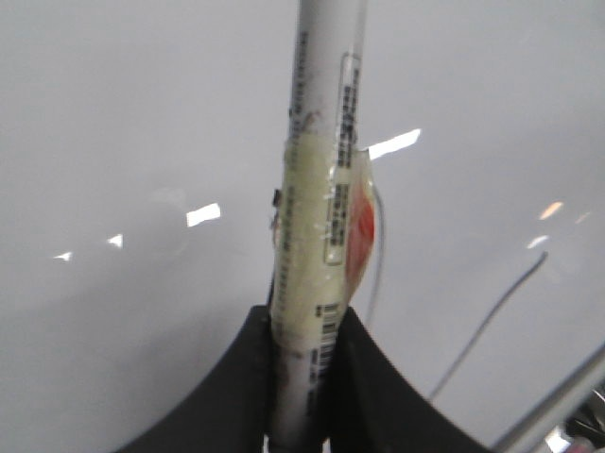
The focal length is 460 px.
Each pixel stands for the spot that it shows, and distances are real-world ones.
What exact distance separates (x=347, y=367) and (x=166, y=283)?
9.8 centimetres

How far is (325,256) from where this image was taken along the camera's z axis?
0.089 metres

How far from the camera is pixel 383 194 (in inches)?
8.74

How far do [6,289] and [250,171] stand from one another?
3.56 inches

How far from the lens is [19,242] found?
143mm

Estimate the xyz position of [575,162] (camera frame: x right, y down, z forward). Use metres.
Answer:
(0.181, -0.030, 0.313)

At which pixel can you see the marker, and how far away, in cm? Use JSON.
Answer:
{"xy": [318, 188], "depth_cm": 8.8}

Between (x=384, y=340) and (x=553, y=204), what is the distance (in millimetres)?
158

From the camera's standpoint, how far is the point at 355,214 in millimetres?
108

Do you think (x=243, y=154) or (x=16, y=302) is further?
(x=243, y=154)

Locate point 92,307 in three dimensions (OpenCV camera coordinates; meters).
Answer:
(-0.069, 0.032, 0.153)

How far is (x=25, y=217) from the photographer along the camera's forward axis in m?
0.144

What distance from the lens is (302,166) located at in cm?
8.8

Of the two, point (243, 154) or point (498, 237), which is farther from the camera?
point (498, 237)

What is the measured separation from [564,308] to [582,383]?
0.055 metres

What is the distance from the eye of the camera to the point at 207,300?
0.174 meters

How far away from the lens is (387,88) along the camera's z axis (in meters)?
0.226

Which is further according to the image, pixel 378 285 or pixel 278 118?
pixel 378 285
